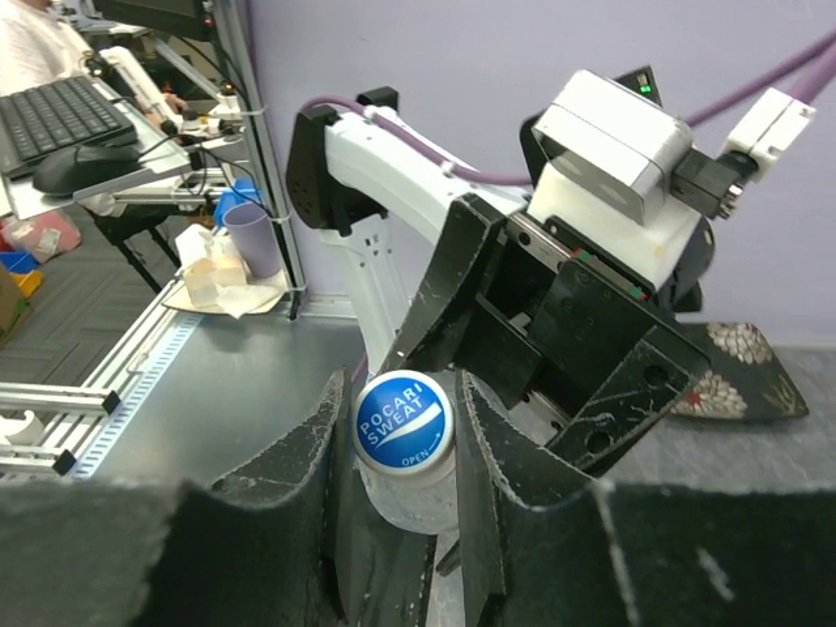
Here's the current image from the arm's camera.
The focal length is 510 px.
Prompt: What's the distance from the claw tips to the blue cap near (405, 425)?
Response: About 0.017 m.

